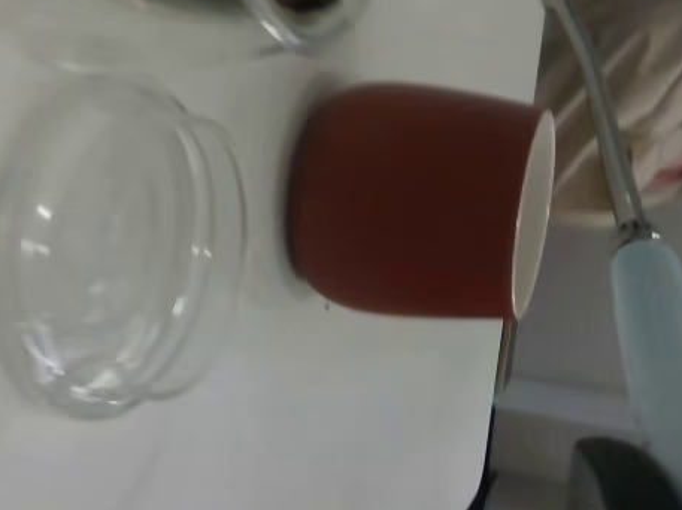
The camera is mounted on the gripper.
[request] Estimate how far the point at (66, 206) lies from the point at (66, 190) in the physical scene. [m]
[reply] ~0.004 metres
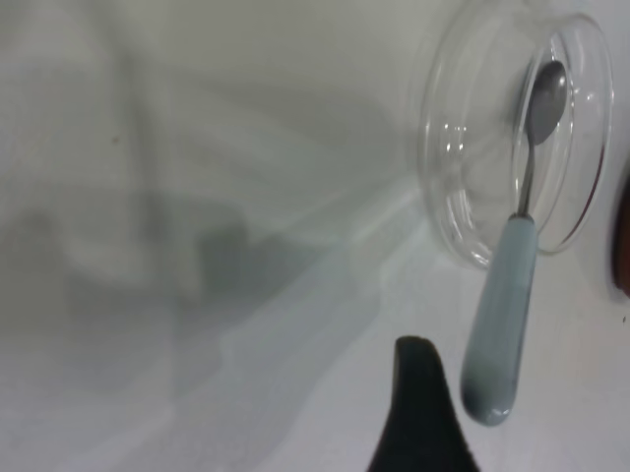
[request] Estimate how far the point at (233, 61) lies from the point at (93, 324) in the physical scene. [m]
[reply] ~0.059 metres
